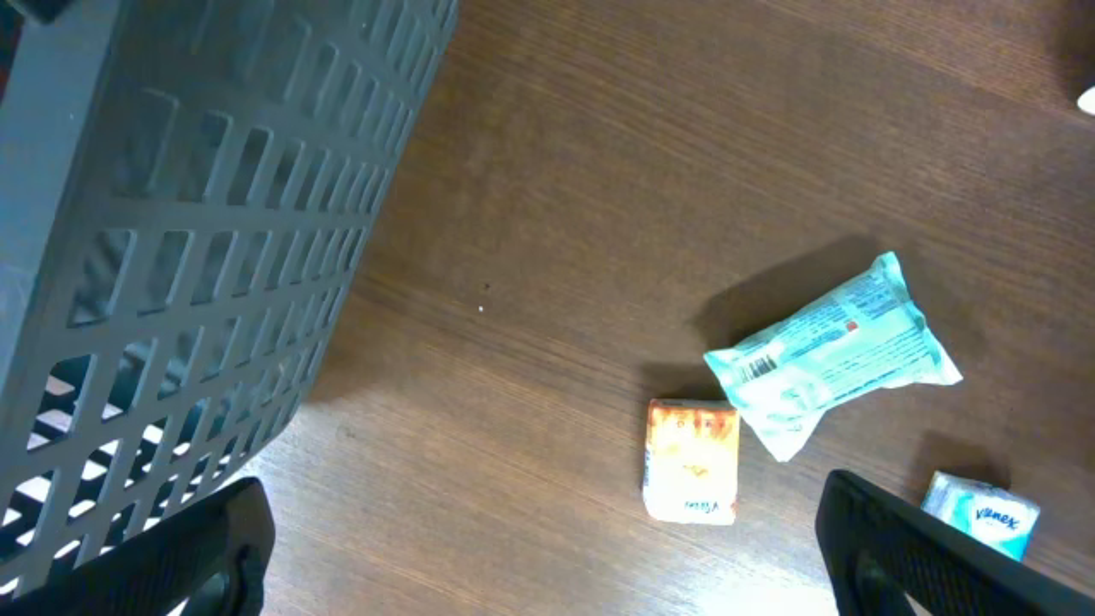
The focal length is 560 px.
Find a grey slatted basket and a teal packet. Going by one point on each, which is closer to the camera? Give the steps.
Grey slatted basket: pixel (207, 117), depth ≈ 15.4 cm
Teal packet: pixel (858, 344), depth ≈ 31.5 cm
Comparison: 15.4 < 31.5
Closer: grey slatted basket
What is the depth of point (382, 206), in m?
0.370
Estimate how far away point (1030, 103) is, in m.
0.332
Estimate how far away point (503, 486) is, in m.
0.384
